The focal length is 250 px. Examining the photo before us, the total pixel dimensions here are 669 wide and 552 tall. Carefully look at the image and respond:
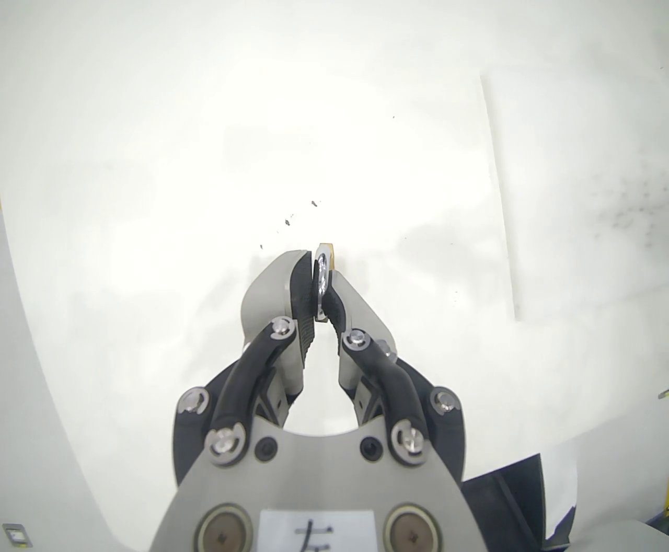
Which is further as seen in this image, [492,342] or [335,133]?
[492,342]

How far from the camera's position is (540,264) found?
0.200 metres

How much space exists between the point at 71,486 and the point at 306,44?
40.1 centimetres

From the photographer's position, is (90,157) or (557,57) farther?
(557,57)

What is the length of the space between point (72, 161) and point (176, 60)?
0.344ft

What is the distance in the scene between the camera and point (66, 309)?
17.4 cm

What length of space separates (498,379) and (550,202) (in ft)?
0.506

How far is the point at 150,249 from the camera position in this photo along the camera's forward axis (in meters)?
0.177

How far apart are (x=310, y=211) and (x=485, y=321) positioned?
16.7 cm

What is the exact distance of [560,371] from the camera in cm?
21.2

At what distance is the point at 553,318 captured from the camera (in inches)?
8.13

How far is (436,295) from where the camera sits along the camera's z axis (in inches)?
7.75

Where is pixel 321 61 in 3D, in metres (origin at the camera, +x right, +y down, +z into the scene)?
(-0.003, -0.158, 0.178)

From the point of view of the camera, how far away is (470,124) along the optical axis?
0.621 ft

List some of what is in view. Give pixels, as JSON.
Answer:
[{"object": "lock", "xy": [327, 252]}]

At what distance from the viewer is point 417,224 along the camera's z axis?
19.2cm

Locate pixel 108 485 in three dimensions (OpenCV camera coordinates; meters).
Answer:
(-0.178, 0.172, 0.186)

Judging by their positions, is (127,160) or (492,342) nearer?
(127,160)
